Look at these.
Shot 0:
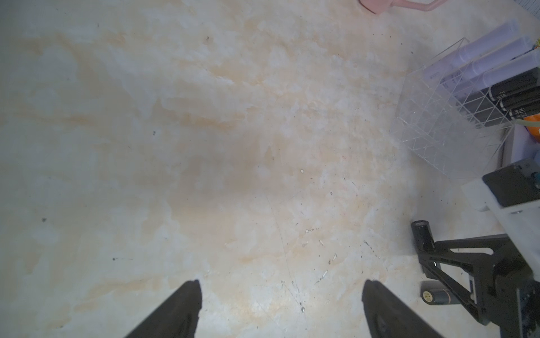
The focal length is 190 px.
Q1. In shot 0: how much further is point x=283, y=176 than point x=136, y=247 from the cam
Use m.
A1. 0.049 m

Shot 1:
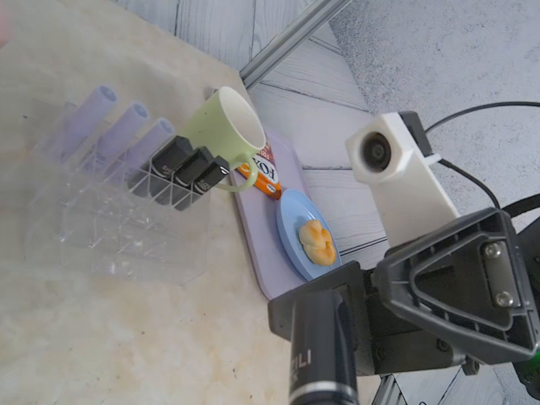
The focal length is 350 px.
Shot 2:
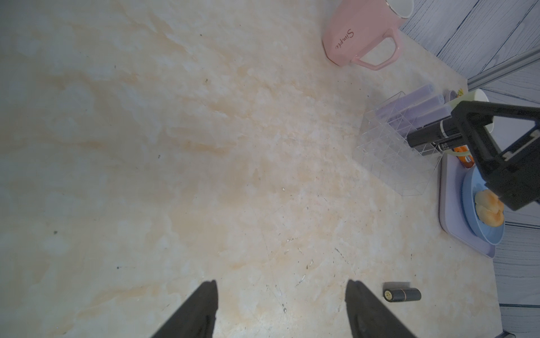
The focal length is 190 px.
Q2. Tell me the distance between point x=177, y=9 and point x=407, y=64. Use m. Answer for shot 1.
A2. 0.458 m

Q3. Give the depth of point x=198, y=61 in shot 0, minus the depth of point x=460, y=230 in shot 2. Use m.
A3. -0.270 m

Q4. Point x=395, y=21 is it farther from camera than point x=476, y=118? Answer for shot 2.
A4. yes

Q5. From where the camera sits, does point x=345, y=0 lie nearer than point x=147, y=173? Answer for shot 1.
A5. no

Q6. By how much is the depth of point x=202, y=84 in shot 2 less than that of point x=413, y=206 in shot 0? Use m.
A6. 0.047 m

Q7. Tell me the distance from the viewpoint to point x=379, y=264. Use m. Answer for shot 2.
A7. 0.317 m

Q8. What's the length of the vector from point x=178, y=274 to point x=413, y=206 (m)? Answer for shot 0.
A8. 0.303 m

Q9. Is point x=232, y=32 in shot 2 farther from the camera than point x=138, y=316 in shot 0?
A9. yes

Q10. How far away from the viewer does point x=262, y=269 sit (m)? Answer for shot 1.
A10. 0.512 m

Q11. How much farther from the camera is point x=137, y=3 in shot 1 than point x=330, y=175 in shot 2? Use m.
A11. 0.329 m

